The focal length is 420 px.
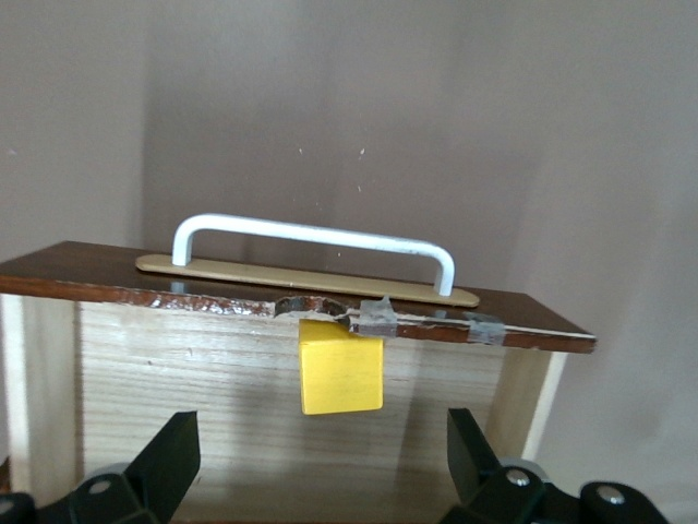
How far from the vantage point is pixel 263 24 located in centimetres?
33.8

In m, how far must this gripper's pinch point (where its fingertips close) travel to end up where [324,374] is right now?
0.075

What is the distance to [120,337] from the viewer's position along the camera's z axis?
0.906 ft

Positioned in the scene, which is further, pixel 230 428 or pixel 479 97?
pixel 479 97

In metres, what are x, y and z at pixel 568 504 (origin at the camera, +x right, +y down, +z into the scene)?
(0.052, 0.058, 0.101)

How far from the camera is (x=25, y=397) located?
231 millimetres

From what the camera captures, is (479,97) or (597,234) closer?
(479,97)

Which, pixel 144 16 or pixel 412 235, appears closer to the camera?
pixel 144 16

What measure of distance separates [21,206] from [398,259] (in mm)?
338

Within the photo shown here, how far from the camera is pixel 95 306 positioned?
269 millimetres

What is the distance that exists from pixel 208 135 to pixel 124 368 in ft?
0.651

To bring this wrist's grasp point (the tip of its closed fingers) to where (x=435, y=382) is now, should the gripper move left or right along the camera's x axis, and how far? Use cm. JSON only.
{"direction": "right", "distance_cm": 7.3}

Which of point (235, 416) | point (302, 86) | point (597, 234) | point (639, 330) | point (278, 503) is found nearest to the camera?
point (235, 416)

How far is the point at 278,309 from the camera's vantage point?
0.220m

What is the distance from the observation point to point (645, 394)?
0.501 metres

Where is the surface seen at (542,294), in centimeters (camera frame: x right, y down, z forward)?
(20.1, 3.2, 44.4)

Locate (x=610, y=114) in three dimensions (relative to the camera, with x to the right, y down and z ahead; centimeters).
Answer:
(24.2, -14.0, 39.1)

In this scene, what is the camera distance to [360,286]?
0.250m

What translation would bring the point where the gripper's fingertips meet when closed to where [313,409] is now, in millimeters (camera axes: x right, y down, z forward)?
(-12, 26, 84)

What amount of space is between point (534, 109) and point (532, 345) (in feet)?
0.823

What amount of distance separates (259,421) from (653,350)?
1.488ft

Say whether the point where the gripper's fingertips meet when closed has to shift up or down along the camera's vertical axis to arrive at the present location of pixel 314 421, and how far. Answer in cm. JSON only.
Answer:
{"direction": "down", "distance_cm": 5.7}

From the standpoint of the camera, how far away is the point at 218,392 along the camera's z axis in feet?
0.969

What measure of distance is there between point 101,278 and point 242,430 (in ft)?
0.512

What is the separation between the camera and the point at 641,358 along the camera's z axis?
0.485 metres

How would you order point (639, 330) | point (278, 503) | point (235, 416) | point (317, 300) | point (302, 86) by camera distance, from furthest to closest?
1. point (639, 330)
2. point (302, 86)
3. point (278, 503)
4. point (235, 416)
5. point (317, 300)

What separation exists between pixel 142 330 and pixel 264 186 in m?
0.164
